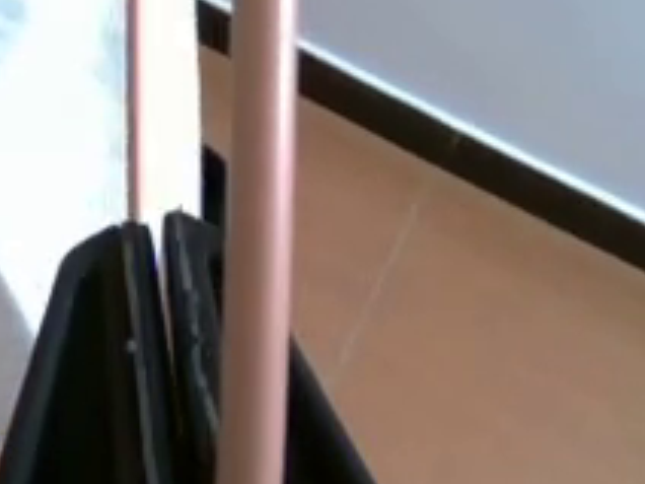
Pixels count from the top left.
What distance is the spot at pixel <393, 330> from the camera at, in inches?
Roughly 63.2 inches.
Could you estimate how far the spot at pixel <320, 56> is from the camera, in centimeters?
Roughly 178.1 centimeters.
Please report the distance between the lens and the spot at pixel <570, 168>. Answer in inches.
Roughly 70.4 inches.
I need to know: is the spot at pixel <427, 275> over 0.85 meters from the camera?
Yes.
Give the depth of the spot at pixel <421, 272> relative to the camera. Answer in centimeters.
Roughly 168.8 centimeters.
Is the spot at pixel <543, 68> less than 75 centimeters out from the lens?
No.
